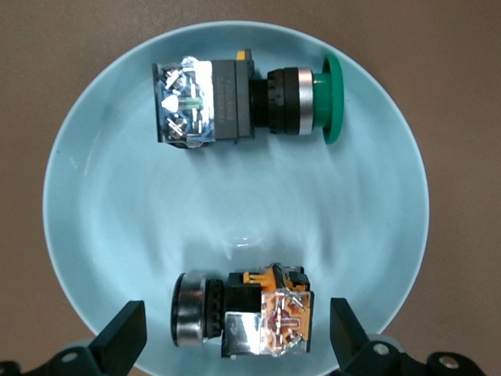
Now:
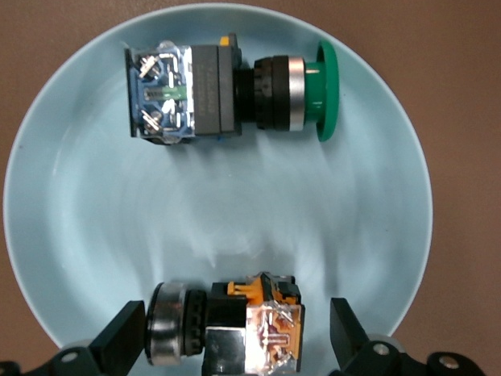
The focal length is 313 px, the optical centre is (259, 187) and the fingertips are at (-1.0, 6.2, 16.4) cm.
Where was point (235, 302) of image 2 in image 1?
[250, 290]
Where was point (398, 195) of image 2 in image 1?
[397, 192]
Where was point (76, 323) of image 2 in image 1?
[106, 310]
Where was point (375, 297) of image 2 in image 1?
[377, 285]
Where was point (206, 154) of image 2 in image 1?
[222, 156]
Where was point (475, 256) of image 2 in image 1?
[469, 248]
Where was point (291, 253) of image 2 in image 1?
[300, 246]
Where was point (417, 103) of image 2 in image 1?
[415, 107]
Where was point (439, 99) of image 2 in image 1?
[435, 102]
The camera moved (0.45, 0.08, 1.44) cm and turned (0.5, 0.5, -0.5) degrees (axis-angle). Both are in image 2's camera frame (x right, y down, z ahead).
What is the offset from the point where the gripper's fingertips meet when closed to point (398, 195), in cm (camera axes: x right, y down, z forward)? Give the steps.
Match in image 1: (397, 192)
Lens distortion: small
Without the rotation = (397, 192) rotated by (-0.5, -0.5, 0.5) degrees = (394, 196)
Shift in x = 394 − 398 = -4 px, too small to triangulate
Estimated depth ≈ 14.5 cm
Right of the camera = (x − centre x) × depth / focal length = (398 − 259) × 14.5 / 313 = 6.4 cm
Down from the camera = (y − centre y) × depth / focal length = (195 − 187) × 14.5 / 313 = 0.4 cm
Offset = (right, down, depth) − fingertips = (6.4, 0.4, 14.5) − (-1.0, 6.2, 16.4) = (7.4, -5.8, -1.9) cm
Between the fingers? no
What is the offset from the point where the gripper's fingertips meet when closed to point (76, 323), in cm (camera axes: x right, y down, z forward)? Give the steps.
Match in image 1: (106, 310)
Lens distortion: small
Without the rotation = (106, 310) rotated by (-0.5, -0.5, 0.5) degrees = (101, 312)
Shift in x = 101 − 76 = 25 px
Pixels from centre = 101 − 259 = -158 px
Depth = (focal length × move right − pixels from centre × move ahead) / shift = (313 × 0.45 − (-158) × 1.44) / 25 = (140.85 − (-227.52)) / 25 = 368.37 / 25 = 14.7 cm
Right of the camera ≈ -8.7 cm
Down from the camera ≈ 6.5 cm
Offset = (right, down, depth) − fingertips = (-8.7, 6.5, 14.7) − (-1.0, 6.2, 16.4) = (-7.7, 0.3, -1.7) cm
Between the fingers? no
